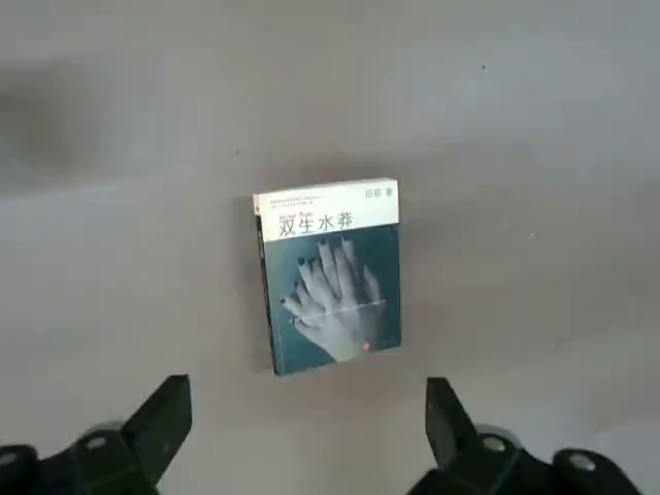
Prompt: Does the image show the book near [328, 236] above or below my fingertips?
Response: above

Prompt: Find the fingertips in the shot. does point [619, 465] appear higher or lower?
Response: lower

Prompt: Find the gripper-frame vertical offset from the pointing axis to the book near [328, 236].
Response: 1.3 inches up

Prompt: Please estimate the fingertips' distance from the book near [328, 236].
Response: ~11.8 inches

